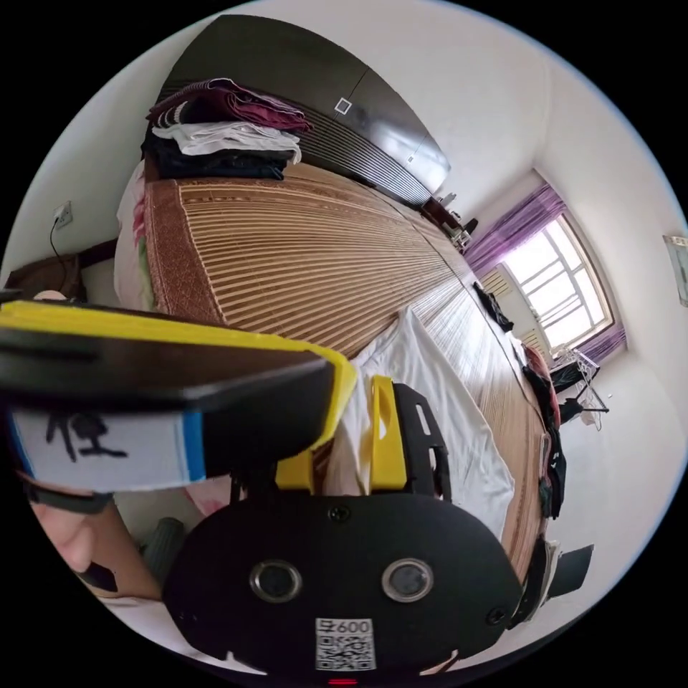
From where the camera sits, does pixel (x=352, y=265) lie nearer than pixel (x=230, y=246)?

No

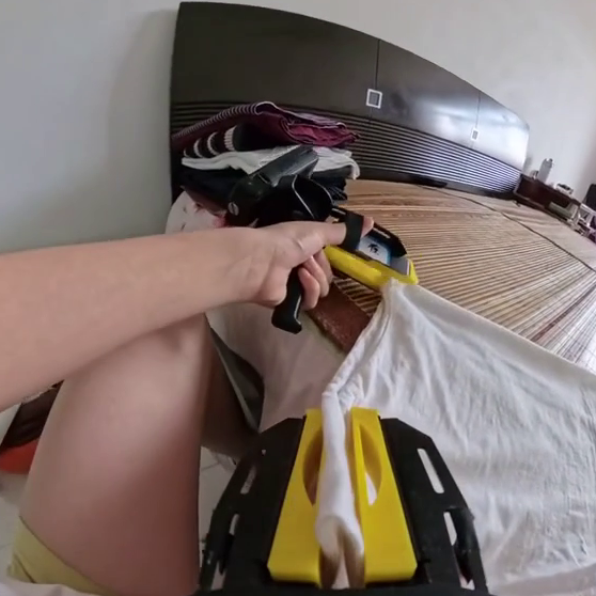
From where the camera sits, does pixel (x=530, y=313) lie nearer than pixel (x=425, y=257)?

Yes

